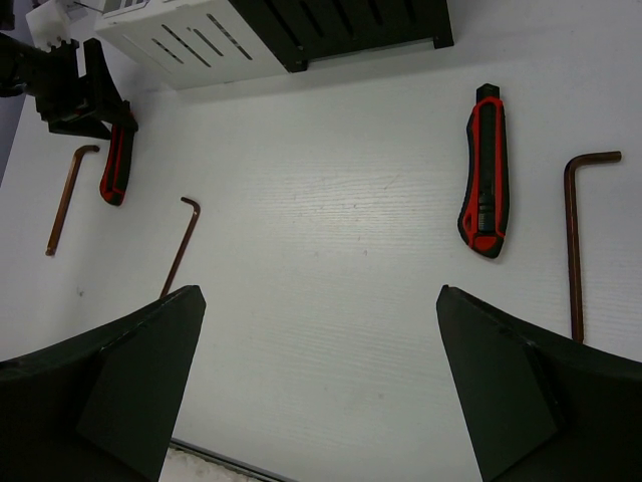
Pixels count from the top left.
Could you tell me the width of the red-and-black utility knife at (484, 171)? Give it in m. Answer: 0.032 meters
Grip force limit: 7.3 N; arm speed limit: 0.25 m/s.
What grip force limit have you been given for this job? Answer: 7.3 N
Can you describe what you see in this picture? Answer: A white table holds red-and-black utility knives and copper-coloured hex keys, with white and black slotted boxes at the top, another black gripper at the upper left, and your own dark gripper fingers at the bottom.
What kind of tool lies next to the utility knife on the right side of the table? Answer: A copper-coloured hex key
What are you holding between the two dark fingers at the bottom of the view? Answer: Nothing
